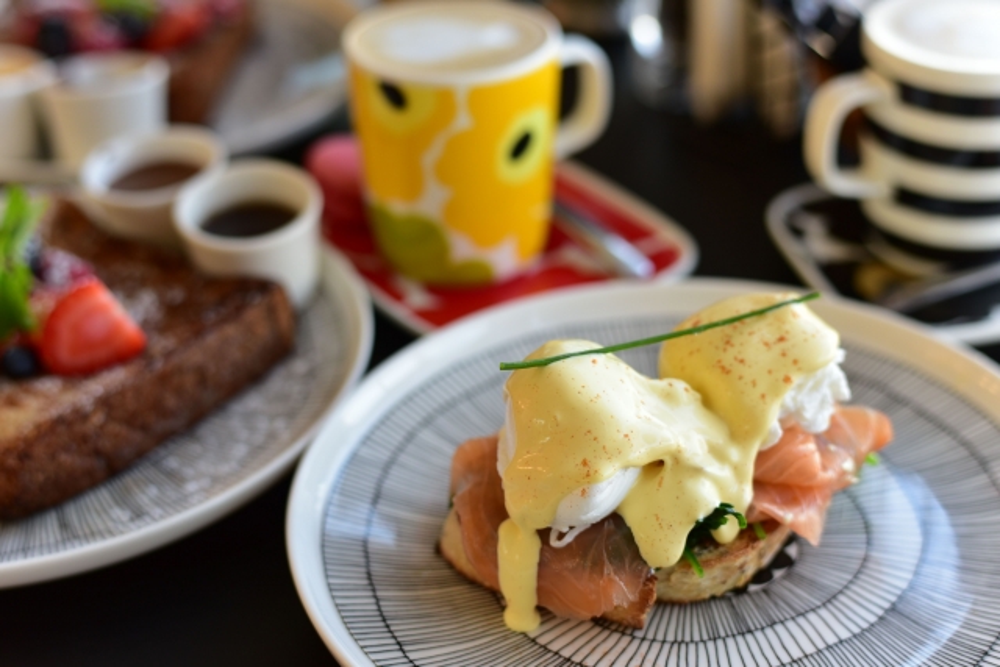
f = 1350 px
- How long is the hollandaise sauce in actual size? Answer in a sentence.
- Judging from the image, the hollandaise sauce is about 5 inches long.
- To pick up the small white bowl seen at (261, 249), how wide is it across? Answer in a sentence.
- A gripper closing on the small white bowl seen at (261, 249) needs an opening of about 3 inches.
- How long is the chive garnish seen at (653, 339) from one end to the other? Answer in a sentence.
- The overall length of the chive garnish seen at (653, 339) works out to 4 inches.
